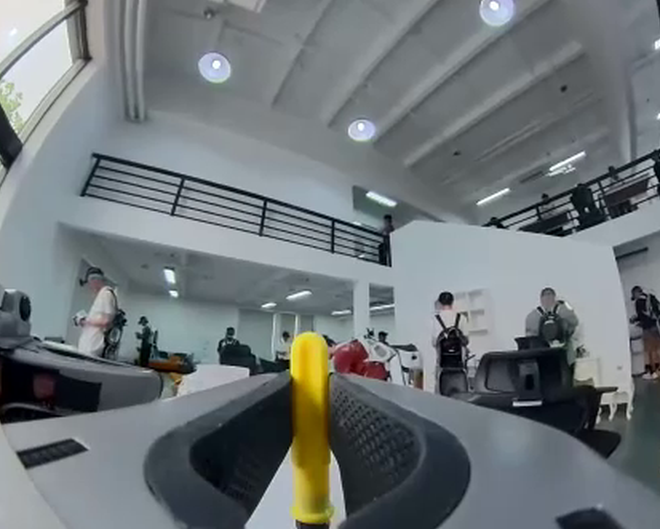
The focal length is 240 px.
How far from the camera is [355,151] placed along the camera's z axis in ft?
18.455

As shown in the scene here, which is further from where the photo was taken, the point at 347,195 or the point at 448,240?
the point at 347,195

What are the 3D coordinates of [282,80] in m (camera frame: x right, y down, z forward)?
(-0.913, -3.650, 4.022)

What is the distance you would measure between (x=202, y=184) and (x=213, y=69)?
74.50 inches

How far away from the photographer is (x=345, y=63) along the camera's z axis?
381.5 centimetres

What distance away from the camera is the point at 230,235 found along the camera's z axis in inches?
145.61

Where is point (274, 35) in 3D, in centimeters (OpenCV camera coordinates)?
(-93.4, -403.8, 320.7)

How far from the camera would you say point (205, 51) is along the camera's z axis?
330.4 centimetres

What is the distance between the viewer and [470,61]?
11.504 feet

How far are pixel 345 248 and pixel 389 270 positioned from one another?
1098mm

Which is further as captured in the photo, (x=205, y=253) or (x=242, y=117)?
(x=242, y=117)

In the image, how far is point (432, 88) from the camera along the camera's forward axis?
4.062m

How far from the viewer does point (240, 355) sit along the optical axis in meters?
3.076

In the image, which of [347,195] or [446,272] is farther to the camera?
[347,195]

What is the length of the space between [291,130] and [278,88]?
3.043 feet

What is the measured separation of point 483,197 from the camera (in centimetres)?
662.5

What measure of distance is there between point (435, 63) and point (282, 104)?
10.926ft

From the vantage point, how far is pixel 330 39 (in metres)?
3.379

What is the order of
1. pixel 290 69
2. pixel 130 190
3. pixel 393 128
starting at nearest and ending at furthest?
pixel 130 190
pixel 290 69
pixel 393 128

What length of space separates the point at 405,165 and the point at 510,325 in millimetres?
4862

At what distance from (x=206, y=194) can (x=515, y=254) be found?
4.960 metres

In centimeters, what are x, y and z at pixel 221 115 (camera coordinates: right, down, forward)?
(-216.6, -300.7, 411.7)

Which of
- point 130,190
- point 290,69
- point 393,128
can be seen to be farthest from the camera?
point 393,128
